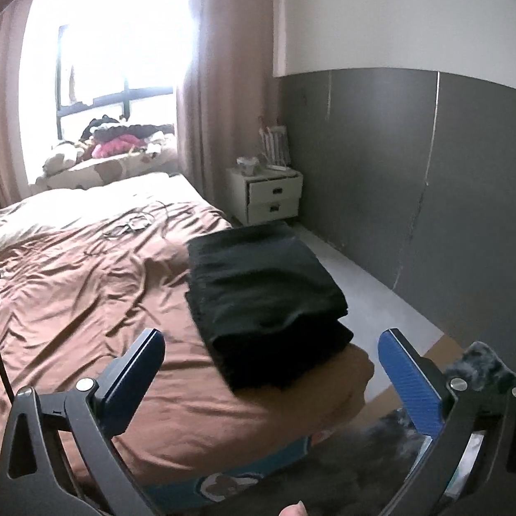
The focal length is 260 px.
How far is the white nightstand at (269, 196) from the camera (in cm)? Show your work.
Real size ~ 53.8 cm
Opposite edges: (227, 196), (299, 197)
Apparent size = sqrt((299 - 227)**2 + (197 - 196)**2) = 72 px
Depth = focal length * real size / apparent size = 260 * 53.8 / 72 = 194.3 cm
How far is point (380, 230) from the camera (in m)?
1.485
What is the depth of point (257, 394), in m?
0.328
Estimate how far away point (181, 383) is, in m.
0.337
